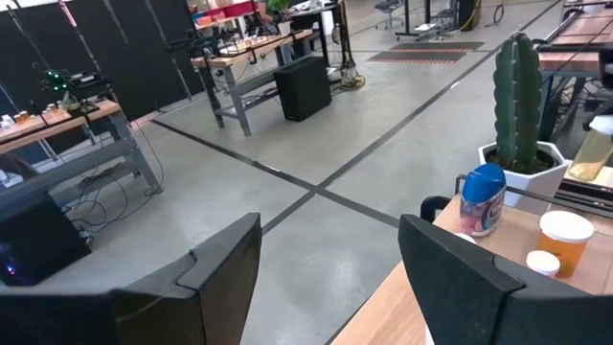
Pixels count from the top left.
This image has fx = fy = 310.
[INFO] farther target (the white cap at (567, 228), the bottle at (484, 188)): the bottle
[INFO] the bottle at (484, 188) maximum length: 97 millimeters
[INFO] grip width for the bottle at (484, 188): 53 millimeters
[INFO] the bottle at (484, 188) distance from the white cap at (567, 228): 92 millimeters
